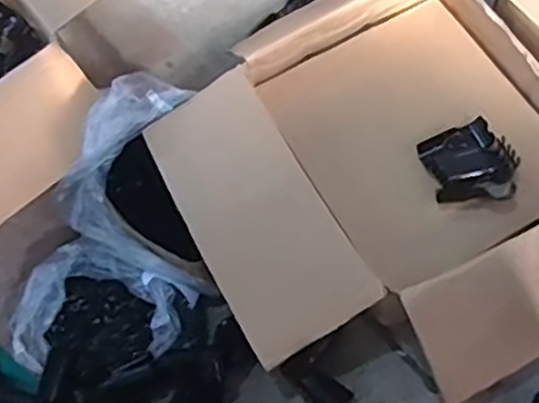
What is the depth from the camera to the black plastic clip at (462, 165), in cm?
75.1
